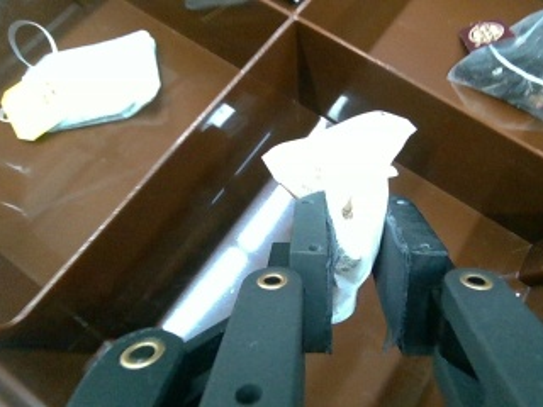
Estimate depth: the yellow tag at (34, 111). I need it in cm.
15.5 centimetres
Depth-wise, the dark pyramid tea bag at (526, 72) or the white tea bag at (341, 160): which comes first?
the white tea bag
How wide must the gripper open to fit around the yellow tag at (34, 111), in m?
0.022 metres
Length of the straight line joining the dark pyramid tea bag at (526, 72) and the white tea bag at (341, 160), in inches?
4.4 inches
